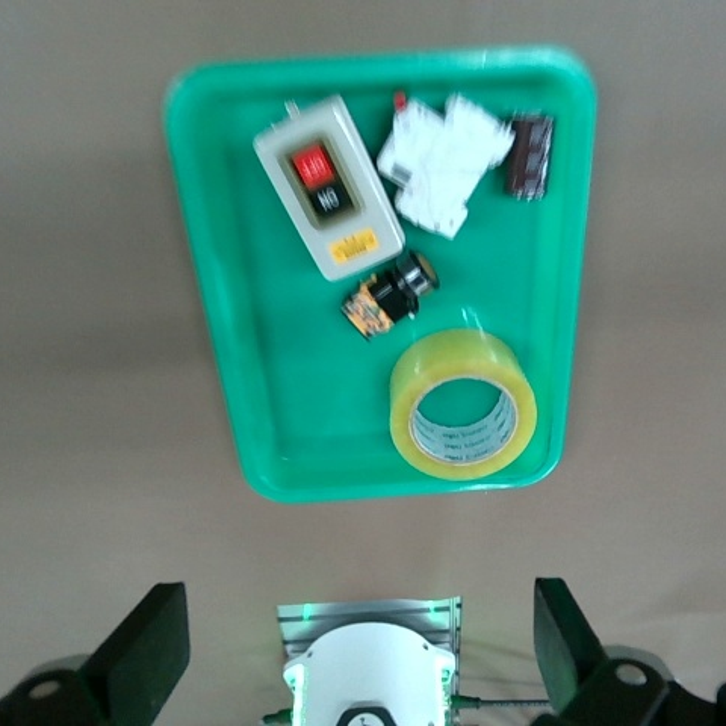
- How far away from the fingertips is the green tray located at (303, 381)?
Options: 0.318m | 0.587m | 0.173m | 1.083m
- 0.318m
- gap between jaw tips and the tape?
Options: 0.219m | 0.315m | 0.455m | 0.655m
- 0.315m
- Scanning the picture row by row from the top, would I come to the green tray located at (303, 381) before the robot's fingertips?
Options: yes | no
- yes
